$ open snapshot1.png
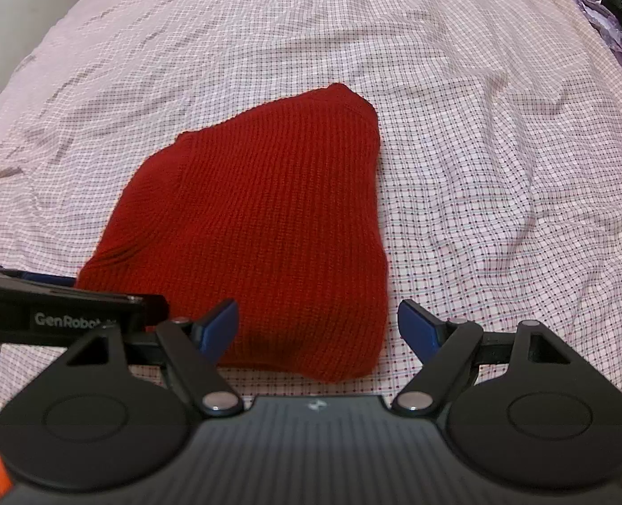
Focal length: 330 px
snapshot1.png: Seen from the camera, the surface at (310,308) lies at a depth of 20.0 cm.
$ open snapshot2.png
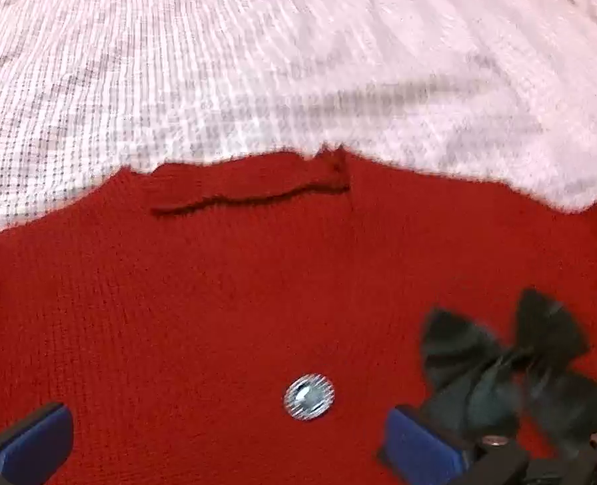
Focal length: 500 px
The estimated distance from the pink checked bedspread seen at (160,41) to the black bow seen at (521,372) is 41.3 cm.
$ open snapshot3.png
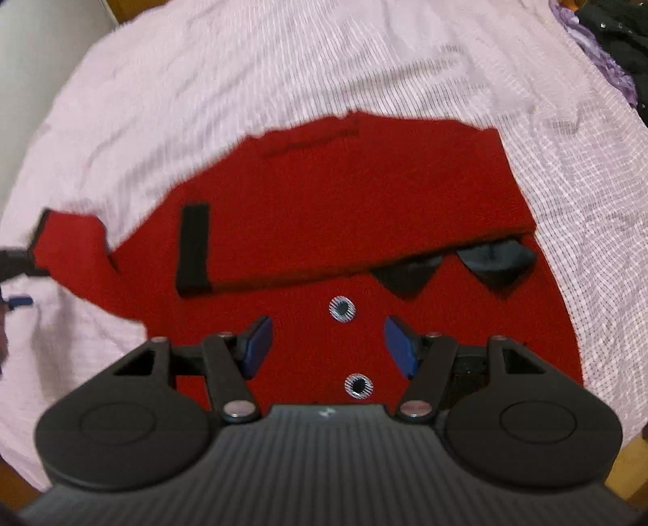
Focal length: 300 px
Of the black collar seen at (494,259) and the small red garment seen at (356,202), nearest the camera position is the black collar.
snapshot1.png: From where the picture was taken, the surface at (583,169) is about 26.8 cm away.
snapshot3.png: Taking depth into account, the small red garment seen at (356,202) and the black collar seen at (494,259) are 15.0 cm apart.
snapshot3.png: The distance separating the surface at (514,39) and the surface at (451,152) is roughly 37.5 cm.
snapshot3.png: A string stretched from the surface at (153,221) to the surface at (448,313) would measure 35.3 cm.
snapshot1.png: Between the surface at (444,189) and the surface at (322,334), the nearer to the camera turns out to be the surface at (322,334).
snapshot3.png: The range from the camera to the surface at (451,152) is 31.0 cm.
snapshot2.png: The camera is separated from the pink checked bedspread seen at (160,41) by 45.1 cm.
